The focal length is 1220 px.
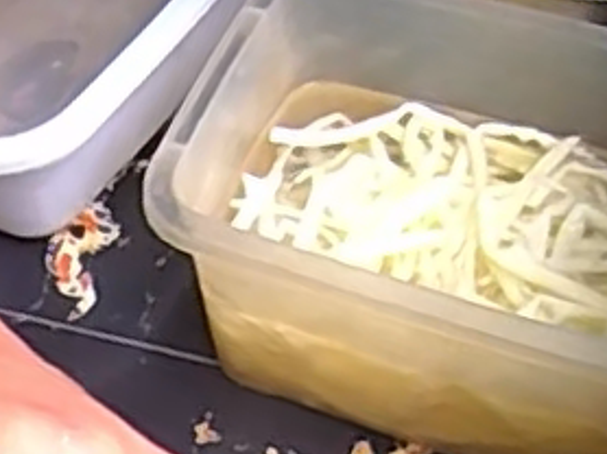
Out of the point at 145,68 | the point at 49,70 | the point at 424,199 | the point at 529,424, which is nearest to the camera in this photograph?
the point at 529,424

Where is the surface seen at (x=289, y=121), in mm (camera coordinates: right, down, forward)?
(-8, -58, 667)

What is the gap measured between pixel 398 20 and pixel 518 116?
7.9 cm

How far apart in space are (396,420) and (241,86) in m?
0.183

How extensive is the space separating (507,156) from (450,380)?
137 millimetres

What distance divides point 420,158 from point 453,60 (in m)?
0.055

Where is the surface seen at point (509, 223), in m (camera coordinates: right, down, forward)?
(0.099, -0.002, 0.600)

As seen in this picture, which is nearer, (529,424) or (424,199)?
(529,424)

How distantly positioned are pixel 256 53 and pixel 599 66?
16.7cm

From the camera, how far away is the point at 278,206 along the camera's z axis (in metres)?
0.629

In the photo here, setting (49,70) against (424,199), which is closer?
(424,199)

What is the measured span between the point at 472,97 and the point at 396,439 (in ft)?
0.579

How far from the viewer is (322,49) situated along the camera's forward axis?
0.638 metres

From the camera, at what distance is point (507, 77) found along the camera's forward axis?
1.991 ft

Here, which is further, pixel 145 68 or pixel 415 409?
pixel 145 68

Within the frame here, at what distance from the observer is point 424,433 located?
602 millimetres

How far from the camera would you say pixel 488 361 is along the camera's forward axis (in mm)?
512

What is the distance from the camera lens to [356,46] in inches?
24.80

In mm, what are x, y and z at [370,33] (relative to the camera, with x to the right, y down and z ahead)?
(34, -98, 619)

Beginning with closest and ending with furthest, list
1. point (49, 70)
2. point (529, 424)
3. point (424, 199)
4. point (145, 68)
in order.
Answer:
point (529, 424)
point (424, 199)
point (145, 68)
point (49, 70)

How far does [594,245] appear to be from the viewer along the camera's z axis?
58.6cm

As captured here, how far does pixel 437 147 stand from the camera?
636 mm

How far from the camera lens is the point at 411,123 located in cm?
64.5
